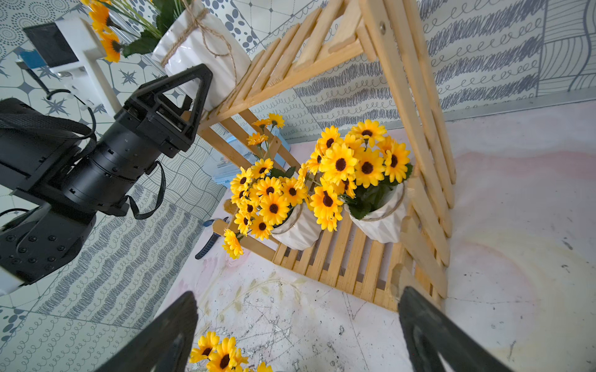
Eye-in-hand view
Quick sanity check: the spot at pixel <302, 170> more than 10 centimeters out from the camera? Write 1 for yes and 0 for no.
1
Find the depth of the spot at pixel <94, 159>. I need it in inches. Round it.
Around 9 inches
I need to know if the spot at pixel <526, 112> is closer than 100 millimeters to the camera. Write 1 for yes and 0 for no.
0
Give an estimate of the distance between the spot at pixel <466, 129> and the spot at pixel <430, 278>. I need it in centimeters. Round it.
Around 27 centimeters
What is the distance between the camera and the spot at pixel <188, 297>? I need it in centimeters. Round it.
Around 9 centimeters
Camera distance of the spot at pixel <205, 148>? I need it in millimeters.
Around 779 millimeters
